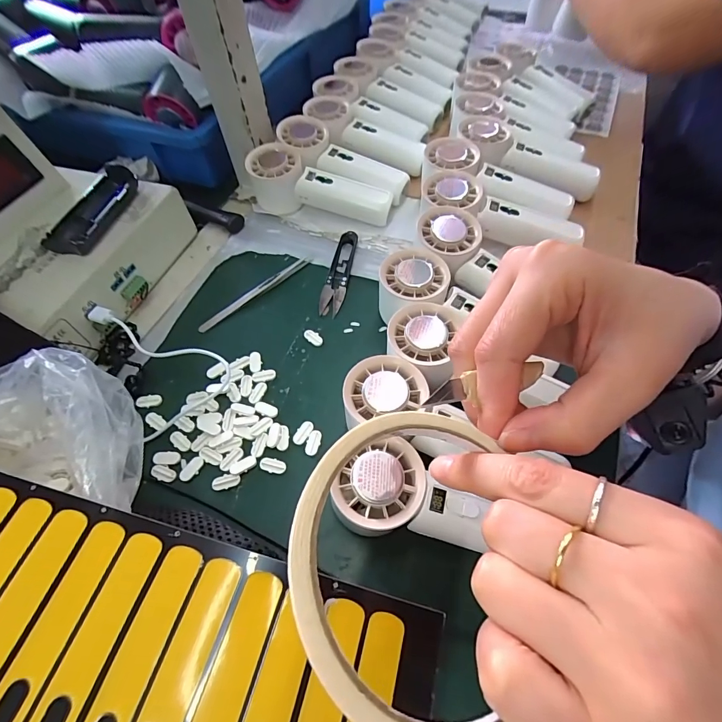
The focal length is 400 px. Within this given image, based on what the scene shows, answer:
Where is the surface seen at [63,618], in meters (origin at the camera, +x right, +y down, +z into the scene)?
(-0.127, 0.110, 0.169)

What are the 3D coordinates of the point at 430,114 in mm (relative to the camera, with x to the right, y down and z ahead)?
(88, -315, 506)

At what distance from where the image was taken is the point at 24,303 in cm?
32.2

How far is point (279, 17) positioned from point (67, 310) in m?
0.488

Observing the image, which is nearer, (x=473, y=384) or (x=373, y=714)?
(x=373, y=714)

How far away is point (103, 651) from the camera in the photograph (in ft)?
0.536

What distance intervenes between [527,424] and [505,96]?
507 mm

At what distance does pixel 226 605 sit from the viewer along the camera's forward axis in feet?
0.572

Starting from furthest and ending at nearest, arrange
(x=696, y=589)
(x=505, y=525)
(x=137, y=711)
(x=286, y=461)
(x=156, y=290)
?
(x=156, y=290)
(x=286, y=461)
(x=137, y=711)
(x=505, y=525)
(x=696, y=589)

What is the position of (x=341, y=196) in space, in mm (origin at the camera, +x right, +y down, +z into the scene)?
(-20, -175, 420)

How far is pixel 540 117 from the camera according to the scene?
477 mm

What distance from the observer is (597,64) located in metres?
0.620

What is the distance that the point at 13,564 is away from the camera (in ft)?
0.588

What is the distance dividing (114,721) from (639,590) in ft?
0.624

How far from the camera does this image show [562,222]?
0.382 metres

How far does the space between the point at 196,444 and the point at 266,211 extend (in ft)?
0.882

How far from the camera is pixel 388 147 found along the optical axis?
0.462 metres

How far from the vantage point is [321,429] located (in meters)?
0.311

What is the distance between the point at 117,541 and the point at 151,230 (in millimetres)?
306

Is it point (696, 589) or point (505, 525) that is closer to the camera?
point (696, 589)

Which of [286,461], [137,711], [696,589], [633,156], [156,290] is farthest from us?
[633,156]

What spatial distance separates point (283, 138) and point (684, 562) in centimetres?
48.0

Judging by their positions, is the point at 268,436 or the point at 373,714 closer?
the point at 373,714
